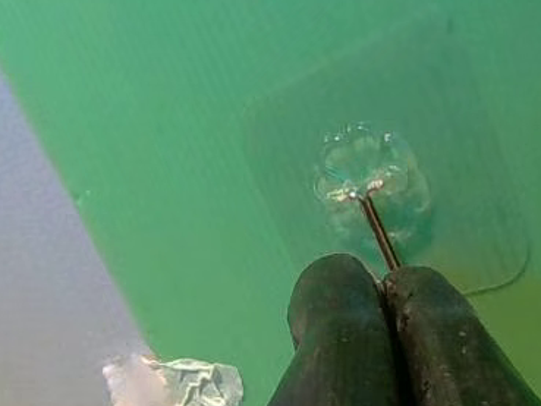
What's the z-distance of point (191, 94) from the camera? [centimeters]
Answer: 15.3 cm.
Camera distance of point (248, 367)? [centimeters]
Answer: 17.9 cm.
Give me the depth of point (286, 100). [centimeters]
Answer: 13.8 cm.
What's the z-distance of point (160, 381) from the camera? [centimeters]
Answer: 20.9 cm.
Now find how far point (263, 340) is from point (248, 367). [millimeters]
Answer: 14 mm.
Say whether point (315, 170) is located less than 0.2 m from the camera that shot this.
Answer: Yes.
